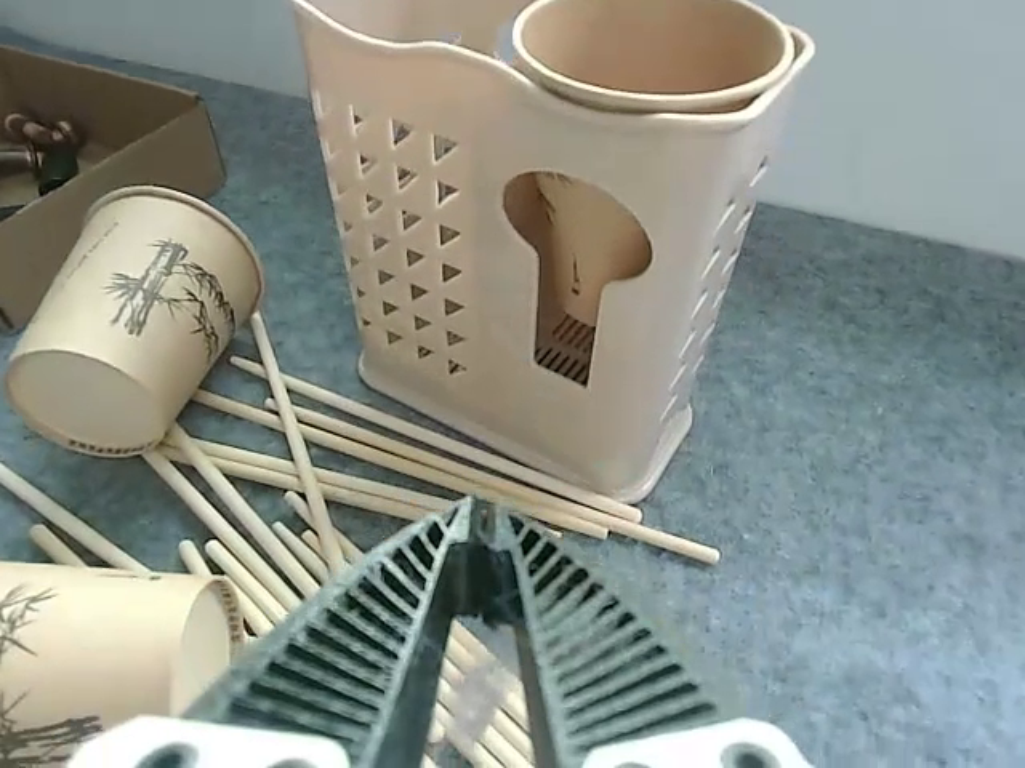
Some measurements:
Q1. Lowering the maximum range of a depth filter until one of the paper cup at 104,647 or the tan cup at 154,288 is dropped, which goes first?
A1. The tan cup

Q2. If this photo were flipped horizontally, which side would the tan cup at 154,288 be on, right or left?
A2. Right

